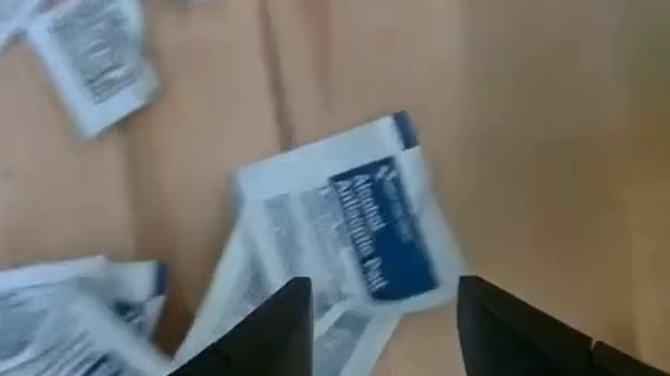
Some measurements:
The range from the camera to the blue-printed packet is 14.8 cm.
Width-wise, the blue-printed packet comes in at 5.3 cm.
